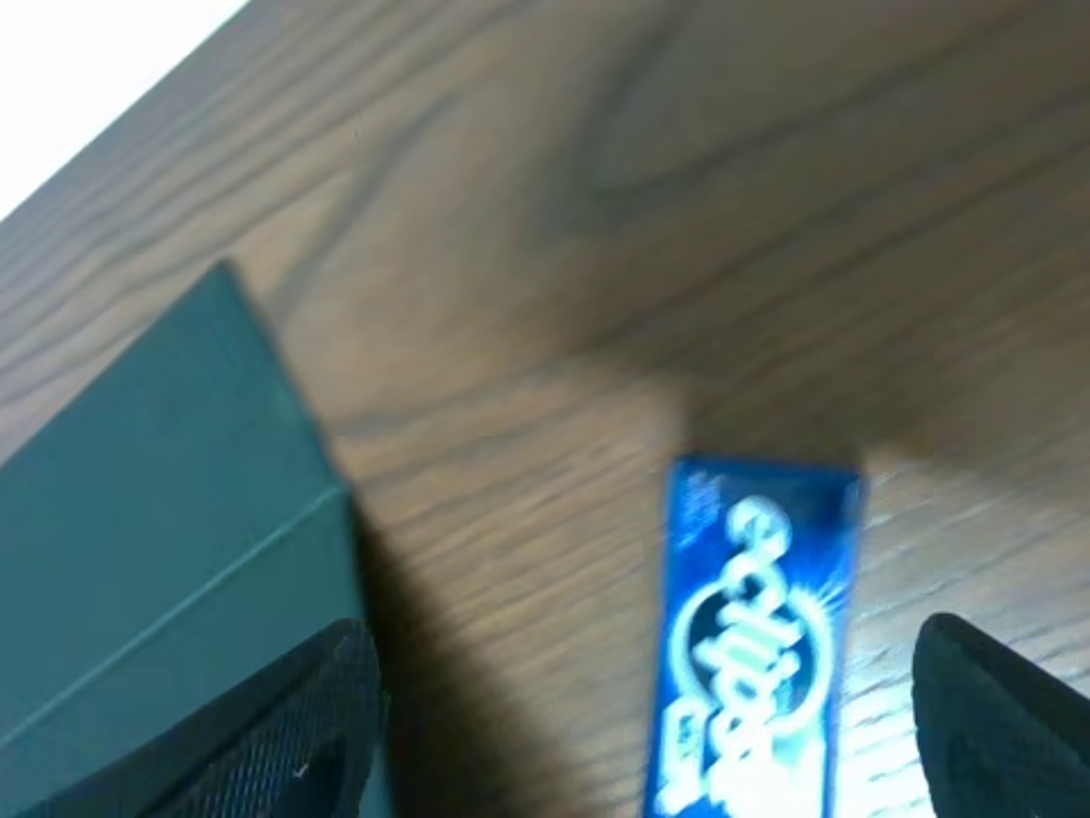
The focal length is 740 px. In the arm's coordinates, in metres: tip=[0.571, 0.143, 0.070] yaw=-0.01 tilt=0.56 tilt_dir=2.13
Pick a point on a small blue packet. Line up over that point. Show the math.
Small blue packet: pixel (755, 637)
Where the gripper would land: (724, 590)
Gap right in the picture: about 0.006 m
Gap up in the picture: about -0.009 m
Picture right, in the arm's axes = (cos(yaw), sin(yaw)) = (cos(-0.01), sin(-0.01)) = (1.000, -0.010)
Picture up, in the arm's axes = (-sin(yaw), cos(yaw)) = (0.010, 1.000)
Move = gap right * picture right + gap up * picture up = 0.006 * (1.000, -0.010) + (-0.009) * (0.010, 1.000) = (0.006, -0.009) m
Goal = tip + move = (0.571, 0.143) + (0.006, -0.009) = (0.577, 0.134) m
Distance to move = sqrt(0.006^2 + (-0.009)^2) = 0.011 m
Lined up before the move (within 0.02 m)? 0.011 < 0.02, so yes
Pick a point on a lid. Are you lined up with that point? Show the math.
Lid: pixel (121, 566)
Where the gripper would land: (724, 590)
Gap right in the picture: about -0.194 m
Gap up in the picture: about -0.011 m (as if seen from straight overhead; perspective puts the point's pixel above the landing spot)
Picture right, in the arm's axes = (cos(yaw), sin(yaw)) = (cos(-0.01), sin(-0.01)) = (1.000, -0.010)
Picture up, in the arm's axes = (-sin(yaw), cos(yaw)) = (0.010, 1.000)
Move = gap right * picture right + gap up * picture up = -0.194 * (1.000, -0.010) + (-0.011) * (0.010, 1.000) = (-0.194, -0.009) m
Goal = tip + move = (0.571, 0.143) + (-0.194, -0.009) = (0.377, 0.134) m
Distance to move = sqrt((-0.194)^2 + (-0.009)^2) = 0.194 m
Lined up (within 0.02 m)? 0.194 >= 0.02, so no
